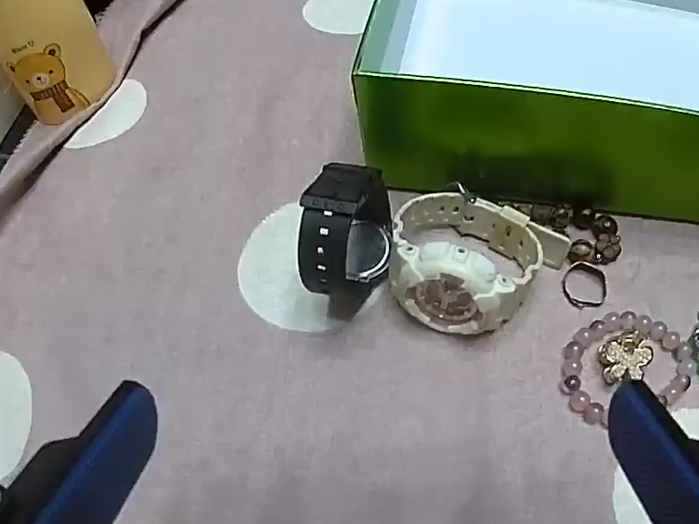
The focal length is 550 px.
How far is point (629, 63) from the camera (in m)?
0.315
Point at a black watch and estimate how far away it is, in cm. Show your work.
Location: (349, 242)
Opposite edges: (341, 296), (348, 165)
Span in pixels = sqrt((348 - 341)**2 + (296 - 165)**2) = 131 px
True span ~ 4.9 cm
Distance from the camera = focal length * true span / span in pixels = 550 * 4.9 / 131 = 20.6 cm
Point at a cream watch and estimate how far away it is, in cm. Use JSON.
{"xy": [461, 269], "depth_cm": 20.0}
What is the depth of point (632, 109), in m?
0.198
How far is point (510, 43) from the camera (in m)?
0.331
